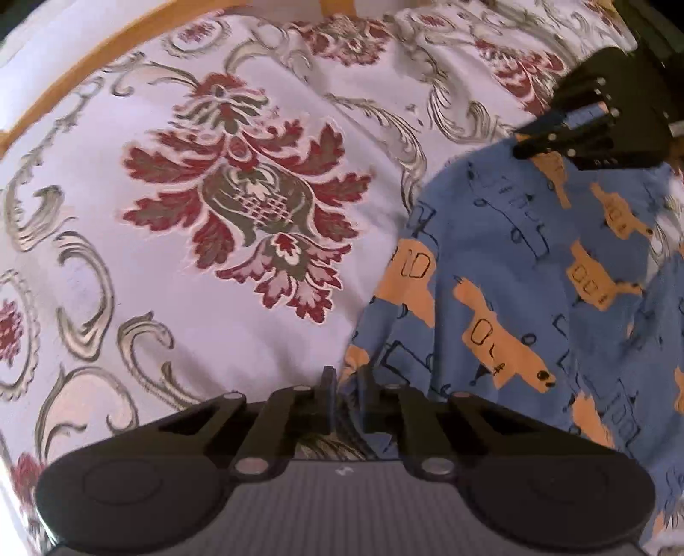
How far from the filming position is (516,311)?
19.5 centimetres

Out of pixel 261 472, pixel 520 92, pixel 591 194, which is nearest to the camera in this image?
pixel 261 472

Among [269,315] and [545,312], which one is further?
[545,312]

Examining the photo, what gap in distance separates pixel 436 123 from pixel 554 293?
0.195 m

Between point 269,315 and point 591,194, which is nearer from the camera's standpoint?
point 269,315

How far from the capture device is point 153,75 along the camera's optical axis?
0.170 metres

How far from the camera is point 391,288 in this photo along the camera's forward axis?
0.186 metres

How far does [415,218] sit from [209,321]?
0.139 metres

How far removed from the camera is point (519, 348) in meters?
0.183

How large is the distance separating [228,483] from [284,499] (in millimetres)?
12

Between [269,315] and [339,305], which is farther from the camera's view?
[339,305]

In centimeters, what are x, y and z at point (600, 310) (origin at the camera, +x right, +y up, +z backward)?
(20.3, -1.1, -19.4)

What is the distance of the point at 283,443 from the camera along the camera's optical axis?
69 millimetres

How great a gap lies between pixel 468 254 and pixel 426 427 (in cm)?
16.1

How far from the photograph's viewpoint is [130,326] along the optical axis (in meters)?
0.128

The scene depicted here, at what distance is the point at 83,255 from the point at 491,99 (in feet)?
1.196

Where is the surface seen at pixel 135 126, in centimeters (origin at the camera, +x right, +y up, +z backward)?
(-14.0, 11.2, -15.3)

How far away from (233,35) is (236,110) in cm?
10.4

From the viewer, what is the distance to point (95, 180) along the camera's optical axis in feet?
0.445

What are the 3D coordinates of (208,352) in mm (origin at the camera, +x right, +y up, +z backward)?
(-66, -27, -139)

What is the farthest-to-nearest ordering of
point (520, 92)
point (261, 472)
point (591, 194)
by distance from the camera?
point (520, 92)
point (591, 194)
point (261, 472)

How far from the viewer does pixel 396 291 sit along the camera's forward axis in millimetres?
184

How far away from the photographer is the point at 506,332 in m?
0.188
